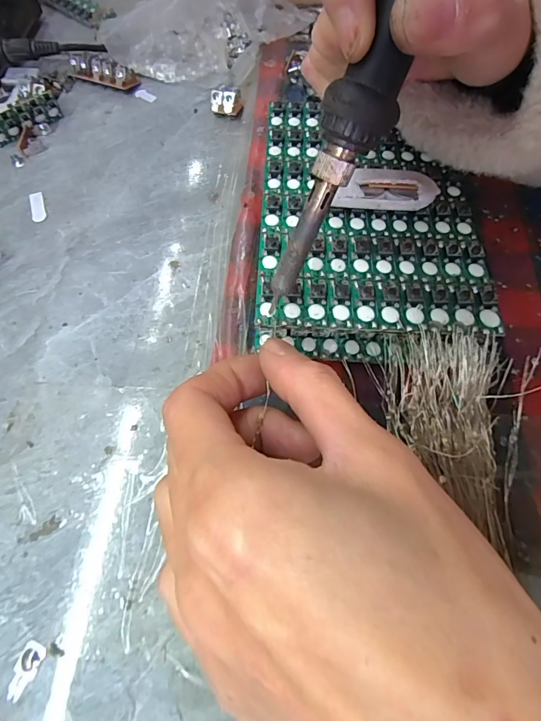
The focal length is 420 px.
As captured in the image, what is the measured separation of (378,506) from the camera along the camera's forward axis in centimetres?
10.3

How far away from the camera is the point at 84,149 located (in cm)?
24.3

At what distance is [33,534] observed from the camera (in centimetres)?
18.3

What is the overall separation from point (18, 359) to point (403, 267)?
18.3 cm

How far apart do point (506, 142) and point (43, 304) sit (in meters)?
0.224

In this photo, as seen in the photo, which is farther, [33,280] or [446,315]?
[33,280]

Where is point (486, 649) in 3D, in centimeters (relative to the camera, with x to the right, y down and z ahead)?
(3.9, 4.7, 9.2)

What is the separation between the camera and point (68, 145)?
0.244 meters

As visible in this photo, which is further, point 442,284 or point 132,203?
point 132,203

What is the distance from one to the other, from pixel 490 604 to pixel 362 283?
106 millimetres

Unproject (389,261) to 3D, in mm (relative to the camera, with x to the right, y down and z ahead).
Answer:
(50, -46, 170)

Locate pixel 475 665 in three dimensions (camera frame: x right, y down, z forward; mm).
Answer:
(36, 49, 91)

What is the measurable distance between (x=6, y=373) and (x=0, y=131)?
15.8 centimetres

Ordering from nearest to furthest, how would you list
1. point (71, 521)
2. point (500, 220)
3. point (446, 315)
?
point (446, 315), point (71, 521), point (500, 220)

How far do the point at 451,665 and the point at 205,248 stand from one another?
189 millimetres

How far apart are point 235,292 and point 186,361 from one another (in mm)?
41

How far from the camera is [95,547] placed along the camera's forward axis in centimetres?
18.2

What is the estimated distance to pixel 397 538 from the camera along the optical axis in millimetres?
98

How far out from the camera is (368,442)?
4.60 inches

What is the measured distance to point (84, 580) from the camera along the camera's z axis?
7.05 inches

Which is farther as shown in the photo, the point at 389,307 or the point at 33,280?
the point at 33,280

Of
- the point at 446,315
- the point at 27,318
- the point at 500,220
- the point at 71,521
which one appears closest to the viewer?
the point at 446,315

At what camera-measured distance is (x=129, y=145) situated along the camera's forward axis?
245 millimetres
